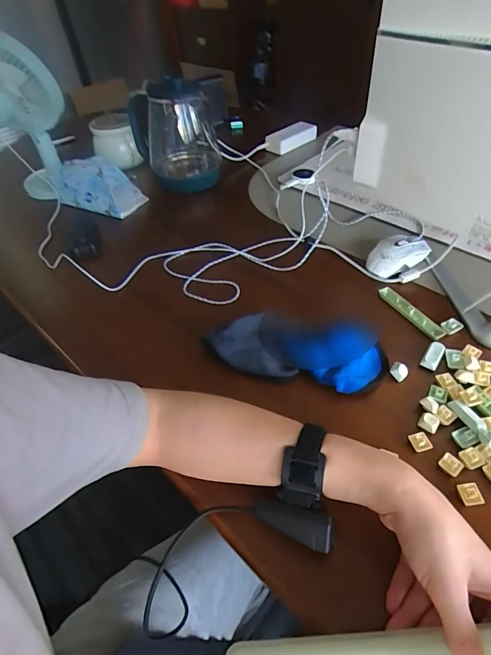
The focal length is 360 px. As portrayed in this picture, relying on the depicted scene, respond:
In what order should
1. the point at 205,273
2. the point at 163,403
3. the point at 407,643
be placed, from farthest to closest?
the point at 205,273 > the point at 163,403 > the point at 407,643

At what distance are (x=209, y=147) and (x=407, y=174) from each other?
479 mm

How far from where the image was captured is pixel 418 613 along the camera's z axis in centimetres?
28.9

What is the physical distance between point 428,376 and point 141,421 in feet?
1.14

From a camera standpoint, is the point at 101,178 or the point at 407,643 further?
the point at 101,178

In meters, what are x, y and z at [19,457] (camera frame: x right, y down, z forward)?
(-0.160, 0.092, 0.257)

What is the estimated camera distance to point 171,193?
2.624 feet

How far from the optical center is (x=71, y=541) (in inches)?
41.95

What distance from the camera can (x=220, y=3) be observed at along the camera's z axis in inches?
66.35

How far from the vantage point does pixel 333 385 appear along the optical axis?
0.43 meters

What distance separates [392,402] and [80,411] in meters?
0.34

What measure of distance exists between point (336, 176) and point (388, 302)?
444 mm

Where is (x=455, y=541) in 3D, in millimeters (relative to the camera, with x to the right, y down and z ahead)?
(152, 154, 261)

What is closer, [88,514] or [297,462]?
[297,462]

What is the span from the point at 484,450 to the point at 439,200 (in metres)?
0.36

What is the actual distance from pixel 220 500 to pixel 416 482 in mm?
180

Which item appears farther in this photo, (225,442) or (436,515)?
(225,442)

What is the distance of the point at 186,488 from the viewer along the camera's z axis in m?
0.38

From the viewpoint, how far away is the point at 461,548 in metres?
0.26

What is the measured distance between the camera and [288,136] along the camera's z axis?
93.0 cm

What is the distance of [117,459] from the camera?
1.040ft

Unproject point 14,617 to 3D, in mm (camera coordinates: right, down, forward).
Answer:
(-148, 186, 233)

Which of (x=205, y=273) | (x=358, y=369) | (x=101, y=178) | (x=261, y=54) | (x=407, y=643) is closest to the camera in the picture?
(x=407, y=643)
